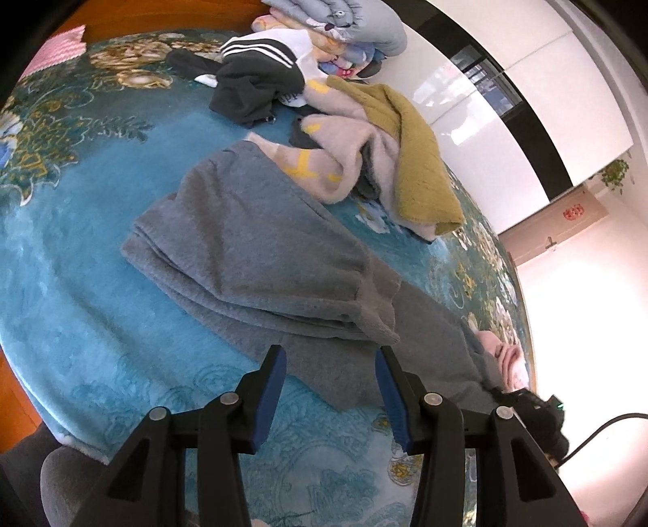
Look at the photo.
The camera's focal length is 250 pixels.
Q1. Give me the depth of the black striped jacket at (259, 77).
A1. 27.2 centimeters

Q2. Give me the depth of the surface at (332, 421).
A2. 21.1 centimeters

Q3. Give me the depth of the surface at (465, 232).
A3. 80.2 centimeters

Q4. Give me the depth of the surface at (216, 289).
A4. 17.3 centimeters

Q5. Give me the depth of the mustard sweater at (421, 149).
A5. 31.6 centimeters

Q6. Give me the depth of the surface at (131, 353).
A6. 13.4 centimeters

